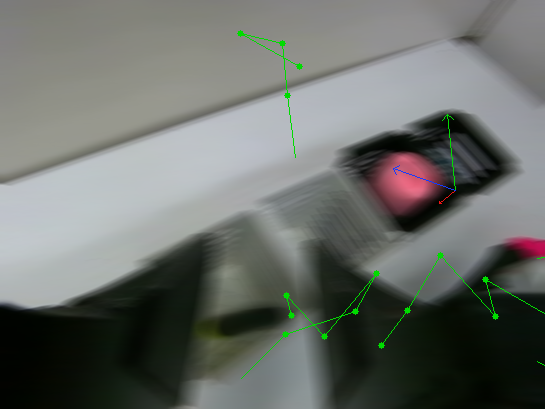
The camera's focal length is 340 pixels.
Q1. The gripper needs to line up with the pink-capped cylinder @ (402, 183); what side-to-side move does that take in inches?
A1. Right: 4 in.

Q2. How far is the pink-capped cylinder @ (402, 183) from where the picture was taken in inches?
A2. 10 in.

